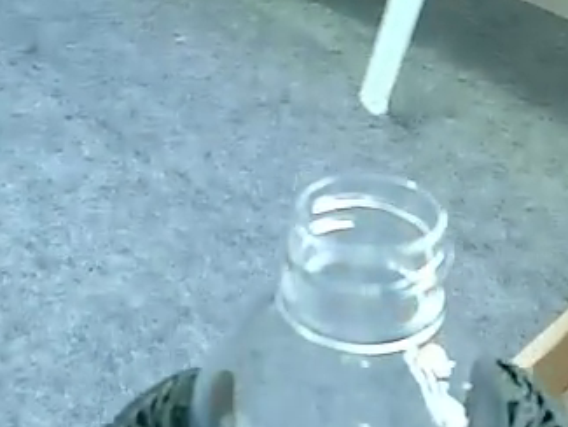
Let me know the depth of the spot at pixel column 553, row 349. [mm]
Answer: 219 millimeters
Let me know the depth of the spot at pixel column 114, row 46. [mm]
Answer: 429 millimeters
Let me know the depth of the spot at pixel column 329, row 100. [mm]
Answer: 396 millimeters
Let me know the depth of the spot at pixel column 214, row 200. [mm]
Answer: 330 millimeters
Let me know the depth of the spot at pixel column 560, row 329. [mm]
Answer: 223 millimeters
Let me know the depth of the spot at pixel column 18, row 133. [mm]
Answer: 362 millimeters
